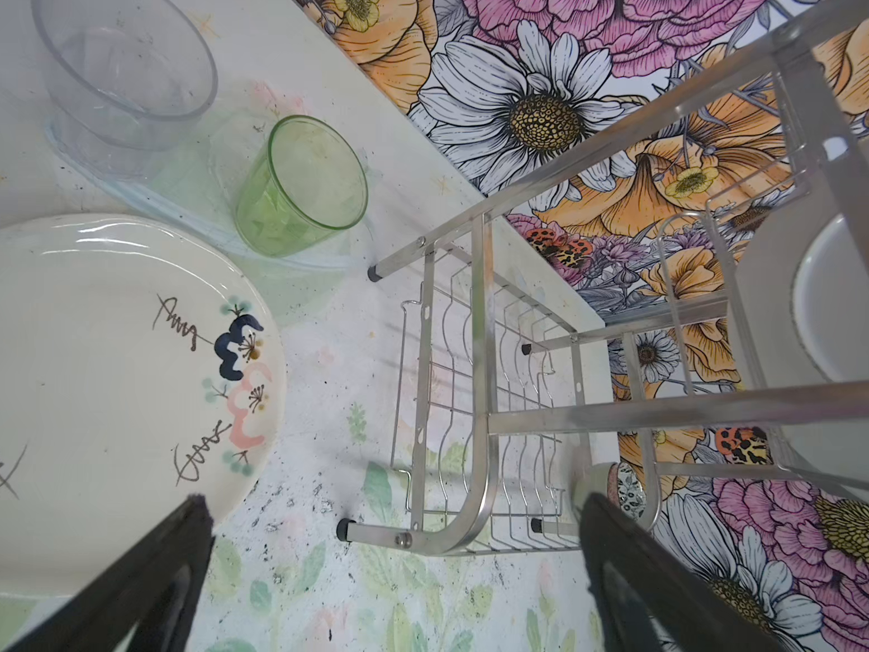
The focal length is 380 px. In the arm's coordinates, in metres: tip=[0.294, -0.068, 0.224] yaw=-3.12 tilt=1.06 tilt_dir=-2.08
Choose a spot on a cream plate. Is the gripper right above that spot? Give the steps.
Cream plate: pixel (81, 357)
Where the gripper would land: (168, 492)
Offset right in the image: about -0.061 m
Offset up in the image: about 0.071 m
Image right, in the arm's axes = (cos(yaw), sin(yaw)) = (cos(-3.12), sin(-3.12)) = (-1.000, -0.022)
Image up, in the arm's axes = (-sin(yaw), cos(yaw)) = (0.022, -1.000)
Move = offset right * image right + offset up * image up = -0.061 * (-1.000, -0.022) + 0.071 * (0.022, -1.000) = (0.063, -0.070) m
New position = tip + move = (0.294, -0.068) + (0.063, -0.070) = (0.357, -0.138) m
Length of the move = sqrt(0.063^2 + (-0.070)^2) = 0.094 m
Lined up (within 0.02 m)? 0.094 >= 0.02, so no
